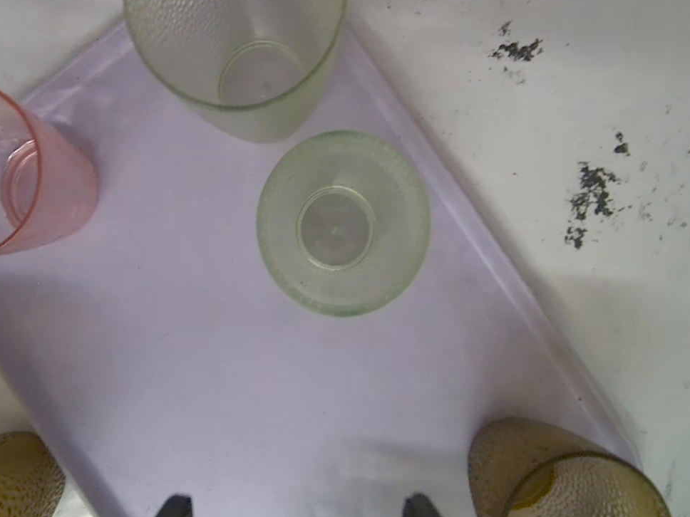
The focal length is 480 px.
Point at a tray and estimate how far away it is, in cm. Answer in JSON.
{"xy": [183, 384], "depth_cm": 28.4}
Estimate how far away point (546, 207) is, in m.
0.282
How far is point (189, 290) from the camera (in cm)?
28.4
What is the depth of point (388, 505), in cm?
28.1
